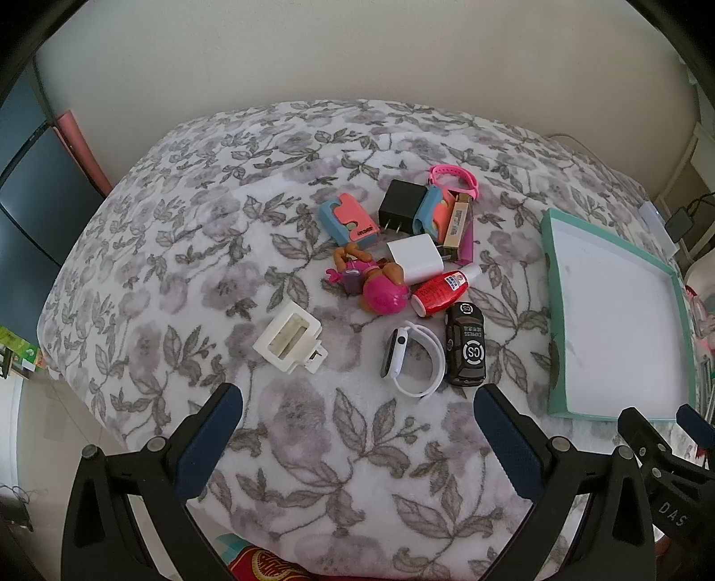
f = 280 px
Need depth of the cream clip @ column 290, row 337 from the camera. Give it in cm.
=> It's about 21.9 cm away.
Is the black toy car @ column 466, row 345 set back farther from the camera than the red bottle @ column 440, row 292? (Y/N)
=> N
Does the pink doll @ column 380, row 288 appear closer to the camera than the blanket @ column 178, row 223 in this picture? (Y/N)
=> Y
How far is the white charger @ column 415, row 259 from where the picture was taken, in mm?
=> Its depth is about 239 mm.
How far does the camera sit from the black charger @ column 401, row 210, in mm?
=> Close to 268 mm.
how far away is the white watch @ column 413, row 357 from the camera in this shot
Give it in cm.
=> 22.7 cm from the camera.
